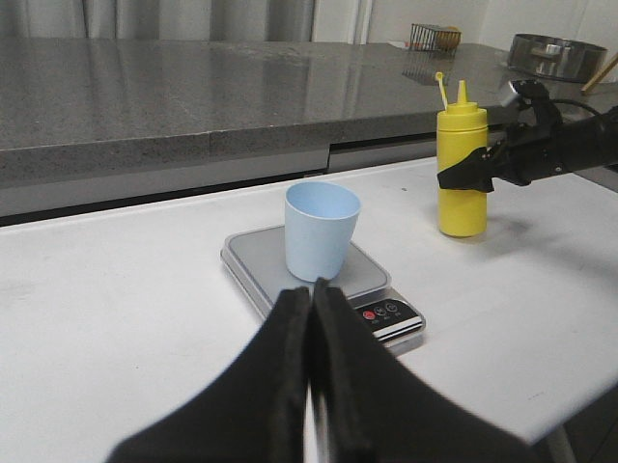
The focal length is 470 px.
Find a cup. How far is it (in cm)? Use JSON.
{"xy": [323, 209], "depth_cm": 49.0}
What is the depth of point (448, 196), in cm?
62.5
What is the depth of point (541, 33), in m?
1.570
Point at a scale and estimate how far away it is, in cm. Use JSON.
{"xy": [252, 255], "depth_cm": 50.1}
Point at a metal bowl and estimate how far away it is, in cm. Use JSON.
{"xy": [537, 55], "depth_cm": 129.3}
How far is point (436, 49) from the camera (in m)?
1.496
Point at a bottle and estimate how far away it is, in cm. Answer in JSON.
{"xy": [462, 121], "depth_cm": 58.8}
